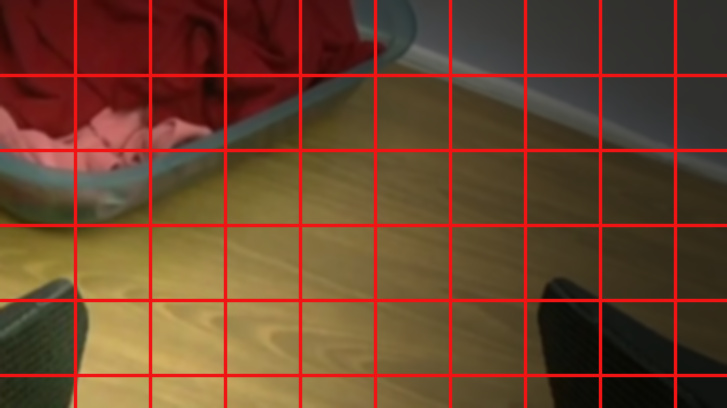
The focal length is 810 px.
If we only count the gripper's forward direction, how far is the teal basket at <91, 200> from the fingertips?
19.0cm
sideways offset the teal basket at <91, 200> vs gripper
12.5cm to the left
